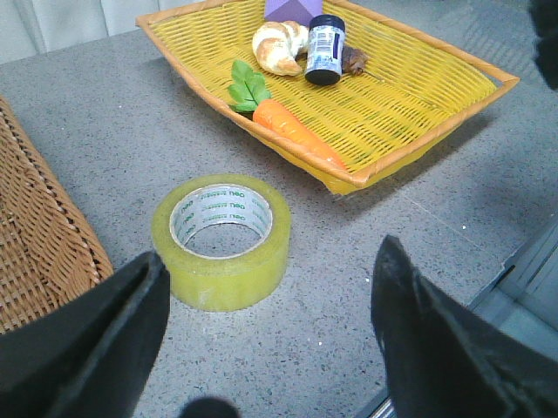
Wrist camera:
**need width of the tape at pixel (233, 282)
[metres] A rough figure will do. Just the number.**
0.10

